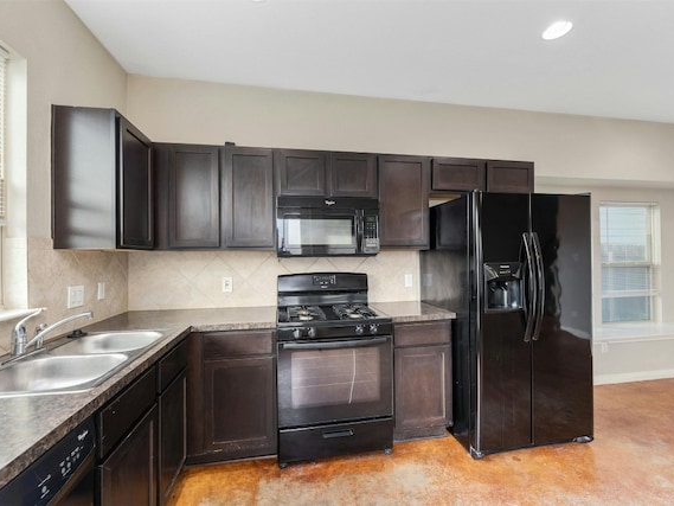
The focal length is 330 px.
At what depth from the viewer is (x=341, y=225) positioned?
2475mm

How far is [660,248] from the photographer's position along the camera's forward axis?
151 inches

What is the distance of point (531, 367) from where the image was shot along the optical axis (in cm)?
226

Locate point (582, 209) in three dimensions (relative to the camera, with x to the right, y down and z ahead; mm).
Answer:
(1742, -311, 2324)

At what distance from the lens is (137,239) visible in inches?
79.8

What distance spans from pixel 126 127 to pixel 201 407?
1.71 metres

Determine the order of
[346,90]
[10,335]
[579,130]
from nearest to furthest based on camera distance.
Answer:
1. [10,335]
2. [346,90]
3. [579,130]

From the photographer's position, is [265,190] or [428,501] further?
[265,190]

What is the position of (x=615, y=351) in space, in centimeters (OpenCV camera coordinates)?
(296, 105, 348)

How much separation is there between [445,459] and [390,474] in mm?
427

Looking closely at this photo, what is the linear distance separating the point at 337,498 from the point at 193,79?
3.11 m

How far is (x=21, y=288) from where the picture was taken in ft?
5.09

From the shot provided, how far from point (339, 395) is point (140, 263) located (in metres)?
1.83

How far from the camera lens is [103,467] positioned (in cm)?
111

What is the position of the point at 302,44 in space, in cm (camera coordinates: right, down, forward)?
(-23, -139, 219)

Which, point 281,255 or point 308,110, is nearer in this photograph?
point 281,255

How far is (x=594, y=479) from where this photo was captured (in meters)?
2.01

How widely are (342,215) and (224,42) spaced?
139cm

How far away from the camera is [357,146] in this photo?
2.90 m

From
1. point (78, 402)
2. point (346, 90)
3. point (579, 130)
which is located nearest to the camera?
point (78, 402)

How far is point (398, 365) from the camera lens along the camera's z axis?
2.31m

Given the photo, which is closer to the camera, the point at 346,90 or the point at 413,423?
the point at 413,423

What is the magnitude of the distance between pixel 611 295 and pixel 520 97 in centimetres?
253
